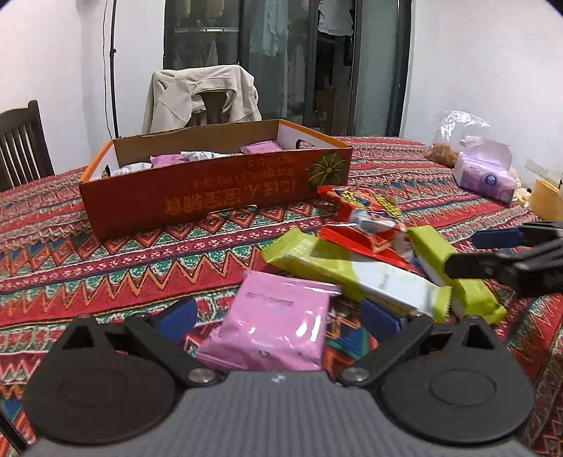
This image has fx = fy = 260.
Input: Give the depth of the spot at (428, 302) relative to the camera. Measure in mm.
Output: 166
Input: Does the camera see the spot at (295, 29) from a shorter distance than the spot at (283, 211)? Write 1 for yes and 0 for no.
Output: 0
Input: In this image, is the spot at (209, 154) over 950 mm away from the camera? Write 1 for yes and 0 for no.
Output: 0
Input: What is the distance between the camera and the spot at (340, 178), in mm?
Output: 336
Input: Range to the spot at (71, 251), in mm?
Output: 218
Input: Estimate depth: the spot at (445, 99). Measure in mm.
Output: 2109
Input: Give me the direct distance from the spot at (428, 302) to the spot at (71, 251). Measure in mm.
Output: 338
